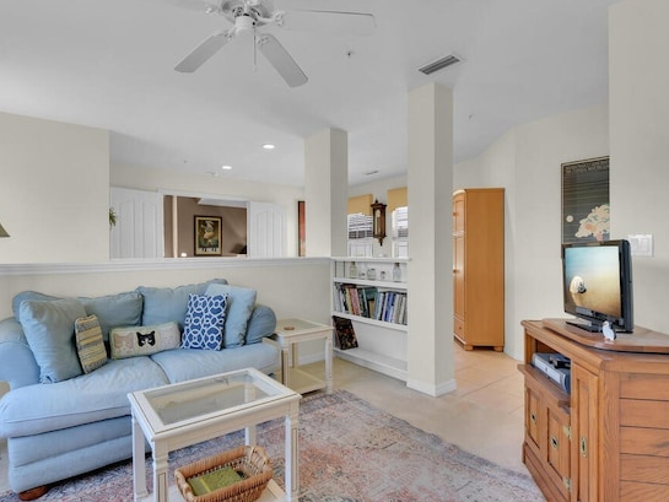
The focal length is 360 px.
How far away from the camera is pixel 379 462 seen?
2.01m

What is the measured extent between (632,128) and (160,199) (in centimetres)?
578

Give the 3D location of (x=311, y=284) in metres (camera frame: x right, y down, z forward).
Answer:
(-0.25, 0.36, 3.88)

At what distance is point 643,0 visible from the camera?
6.60ft

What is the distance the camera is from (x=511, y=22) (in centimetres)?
226

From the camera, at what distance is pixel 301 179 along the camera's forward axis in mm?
6773

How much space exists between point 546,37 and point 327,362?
2750 mm

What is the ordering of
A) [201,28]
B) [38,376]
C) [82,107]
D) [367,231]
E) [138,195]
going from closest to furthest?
[38,376]
[201,28]
[82,107]
[138,195]
[367,231]

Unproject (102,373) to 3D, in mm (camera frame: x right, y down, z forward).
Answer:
(-1339, 708, 2034)

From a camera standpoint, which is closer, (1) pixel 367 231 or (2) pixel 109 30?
(2) pixel 109 30

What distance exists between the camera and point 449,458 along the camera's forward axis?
80.9 inches

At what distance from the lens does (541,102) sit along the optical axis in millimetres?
3398

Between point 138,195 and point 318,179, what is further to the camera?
point 138,195

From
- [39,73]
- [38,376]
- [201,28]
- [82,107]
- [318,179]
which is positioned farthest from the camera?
[318,179]

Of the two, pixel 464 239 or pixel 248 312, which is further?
pixel 464 239

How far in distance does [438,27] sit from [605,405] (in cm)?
217

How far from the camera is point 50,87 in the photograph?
2911 millimetres

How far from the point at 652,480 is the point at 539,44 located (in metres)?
2.47

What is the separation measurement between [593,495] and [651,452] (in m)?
0.25

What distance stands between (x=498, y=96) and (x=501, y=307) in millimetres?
2305

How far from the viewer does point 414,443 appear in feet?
7.26

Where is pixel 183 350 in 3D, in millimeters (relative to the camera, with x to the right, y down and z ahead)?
(-1075, 707, 2532)

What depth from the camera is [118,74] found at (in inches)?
108
